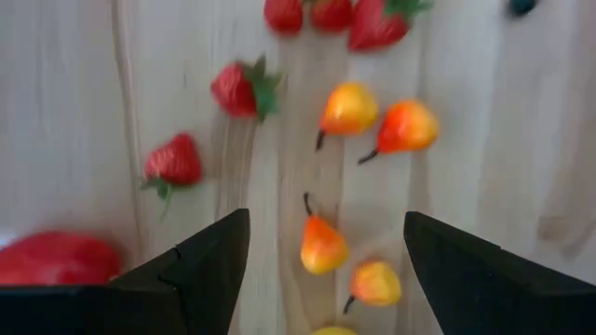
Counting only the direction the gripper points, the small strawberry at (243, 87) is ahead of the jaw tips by 73 mm.
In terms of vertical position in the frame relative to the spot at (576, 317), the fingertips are further up.
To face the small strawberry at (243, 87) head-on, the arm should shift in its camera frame up.
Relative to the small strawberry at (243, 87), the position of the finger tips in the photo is lower.
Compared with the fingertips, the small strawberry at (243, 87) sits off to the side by 41 mm left.
